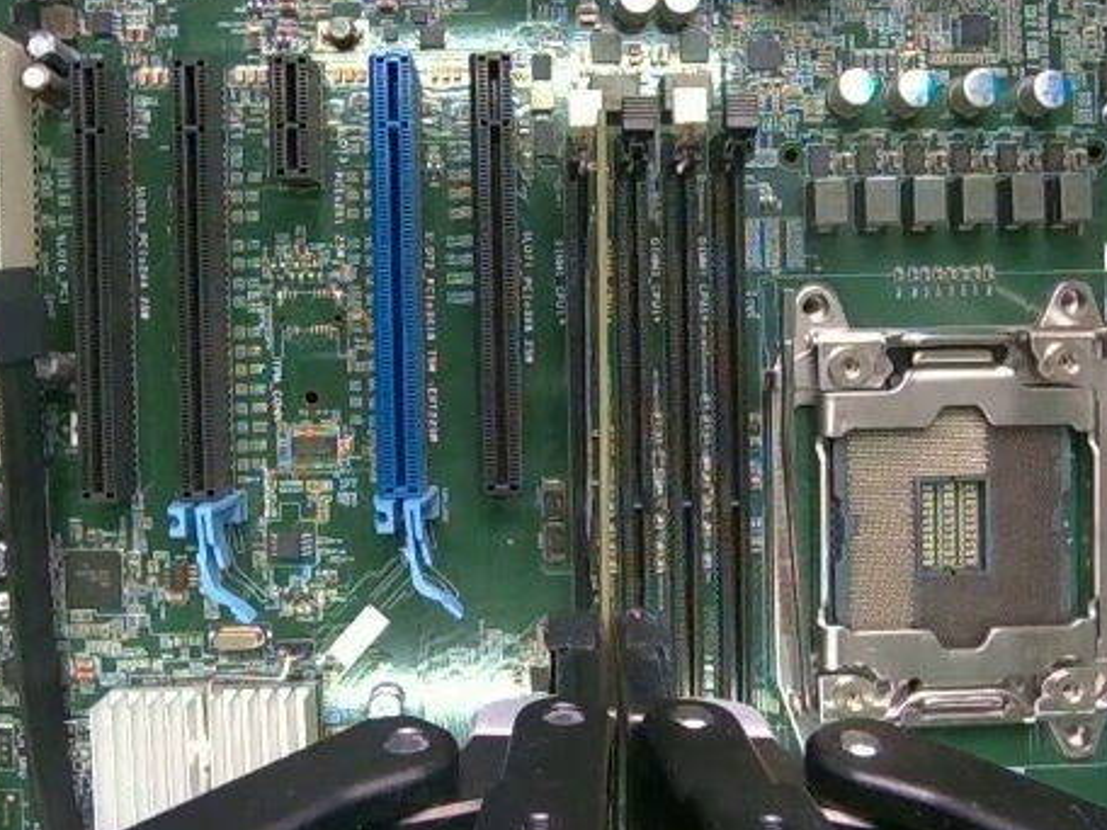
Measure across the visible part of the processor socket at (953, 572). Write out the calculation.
Physical size ≈ 8.4 cm
Endpoints: (950, 331), (955, 724)
Size in pixels = √((955 − 950)² + (724 − 331)²) = 393 px
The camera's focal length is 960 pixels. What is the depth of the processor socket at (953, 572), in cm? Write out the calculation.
Distance = focal length × physical size ÷ size in pixels = 960 × 8.4 ÷ 393 = 20.5 cm
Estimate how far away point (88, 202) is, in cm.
19.7
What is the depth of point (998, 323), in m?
0.205
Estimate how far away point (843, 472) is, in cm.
20.2
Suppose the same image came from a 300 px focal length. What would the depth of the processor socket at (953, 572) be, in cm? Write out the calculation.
Distance = focal length × physical size ÷ size in pixels = 300 × 8.4 ÷ 393 = 6.4 cm
